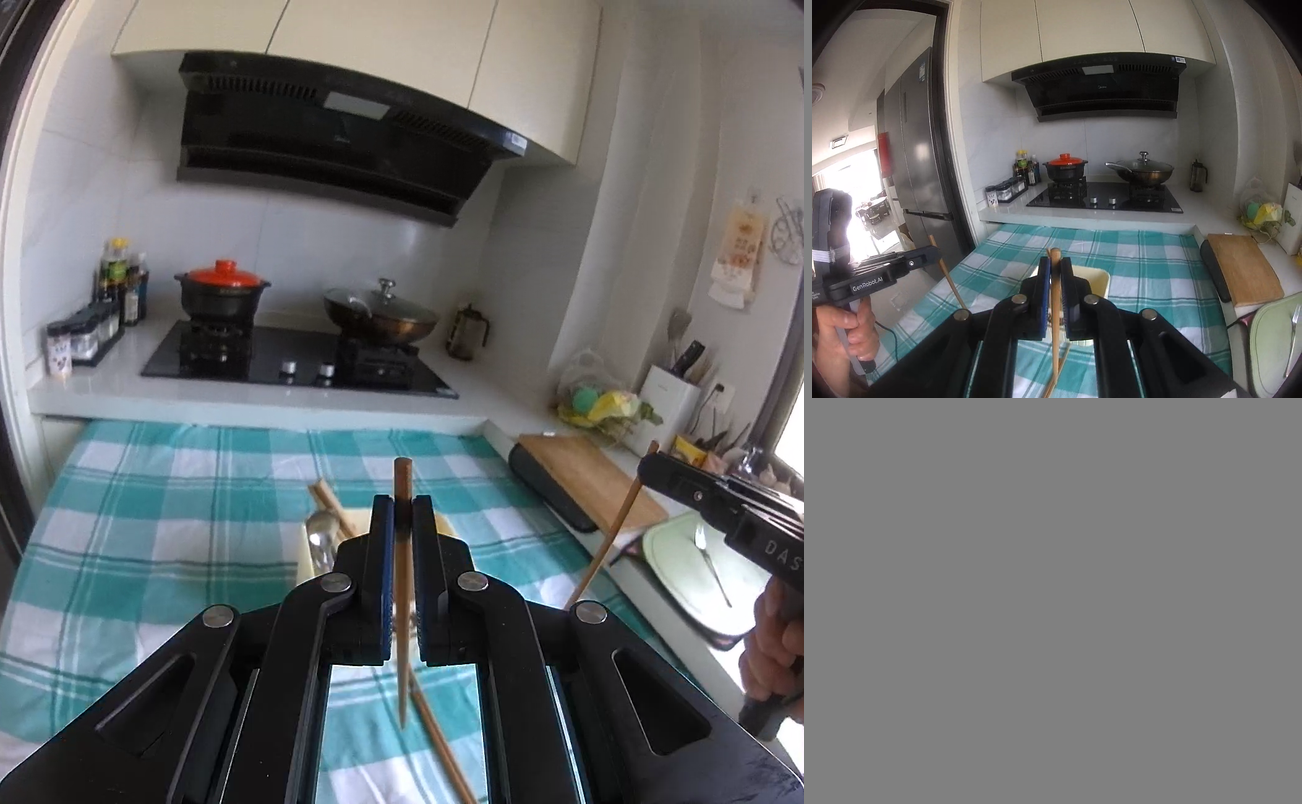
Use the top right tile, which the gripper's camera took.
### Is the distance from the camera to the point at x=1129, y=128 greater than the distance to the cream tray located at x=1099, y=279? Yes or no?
Yes.

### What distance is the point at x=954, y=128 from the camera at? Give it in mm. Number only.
726

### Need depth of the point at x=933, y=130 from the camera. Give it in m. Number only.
0.756

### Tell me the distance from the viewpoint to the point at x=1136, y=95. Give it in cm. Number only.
81.4

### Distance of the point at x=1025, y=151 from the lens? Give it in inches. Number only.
49.4

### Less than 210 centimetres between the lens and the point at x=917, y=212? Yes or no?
Yes.

